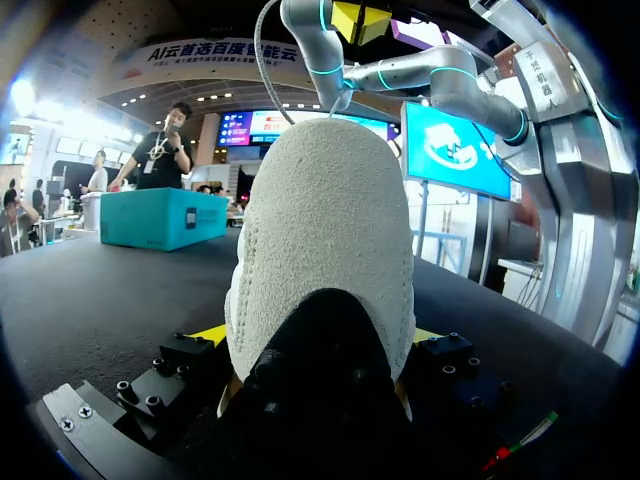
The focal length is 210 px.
[request] how much farther is point column 264, row 115 compared to point column 487, row 233
[m]
[reply] 4.56 m
[request] Calculate the distance from point column 344, row 222 to point column 411, row 155. [m]
[reply] 1.60 m
[request] Tell me how far into the scene point column 444, row 224 sits, measured from the camera. [m]
[reply] 3.33 m
[request] the depth at point column 232, row 127? [m]
[reply] 6.02 m
[request] Estimate the distance between the camera and point column 344, row 222. [m]
[reply] 0.06 m
